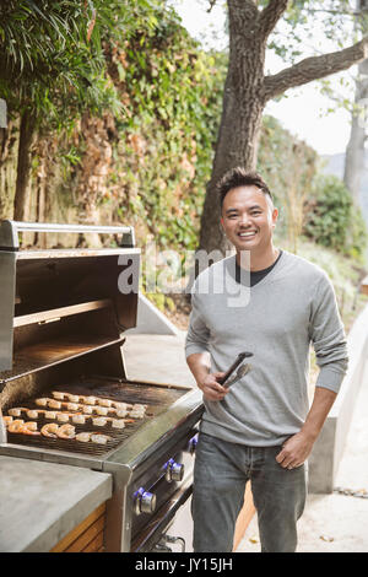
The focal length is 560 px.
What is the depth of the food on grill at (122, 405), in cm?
230.3
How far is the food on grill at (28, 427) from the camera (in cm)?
197.9
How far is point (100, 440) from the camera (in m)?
1.915
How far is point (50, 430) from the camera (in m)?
1.984
